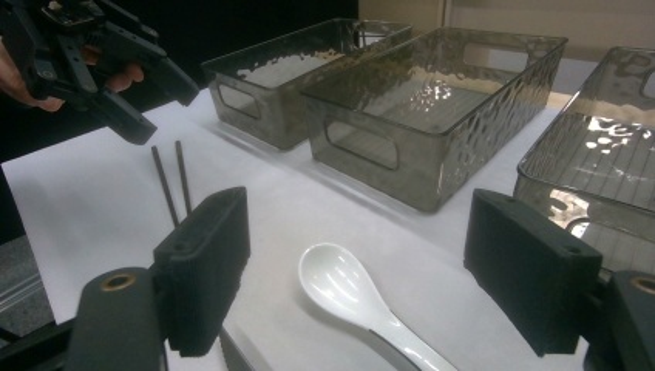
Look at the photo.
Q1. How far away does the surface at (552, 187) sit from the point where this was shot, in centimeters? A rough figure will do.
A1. Depth: 18 centimeters.

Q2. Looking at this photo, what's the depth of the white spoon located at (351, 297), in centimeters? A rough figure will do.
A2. About 21 centimeters.

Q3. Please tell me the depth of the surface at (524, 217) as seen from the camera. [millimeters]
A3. It's roughly 79 millimeters from the lens.

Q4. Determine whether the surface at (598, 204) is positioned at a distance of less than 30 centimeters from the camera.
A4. yes

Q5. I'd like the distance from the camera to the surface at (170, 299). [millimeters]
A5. It's about 68 millimeters away.

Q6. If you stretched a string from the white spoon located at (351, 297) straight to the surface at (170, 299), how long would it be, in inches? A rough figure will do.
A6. It comes to 6 inches.

